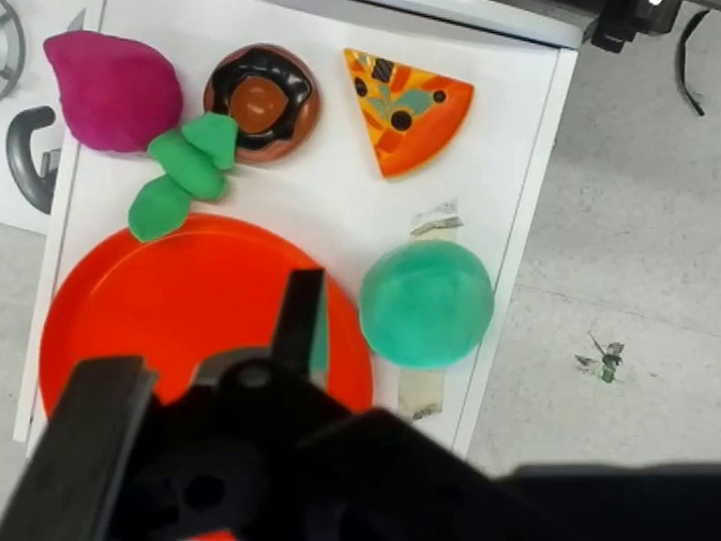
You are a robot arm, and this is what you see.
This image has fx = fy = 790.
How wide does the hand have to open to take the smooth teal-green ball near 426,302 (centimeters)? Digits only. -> 6.6
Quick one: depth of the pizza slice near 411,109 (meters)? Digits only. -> 0.397
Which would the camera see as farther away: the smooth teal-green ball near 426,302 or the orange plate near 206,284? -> orange plate
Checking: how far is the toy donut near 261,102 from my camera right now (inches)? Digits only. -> 15.5
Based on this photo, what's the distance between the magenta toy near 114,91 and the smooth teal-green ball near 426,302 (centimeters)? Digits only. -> 18.2
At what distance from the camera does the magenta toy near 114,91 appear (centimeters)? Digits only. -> 38.1
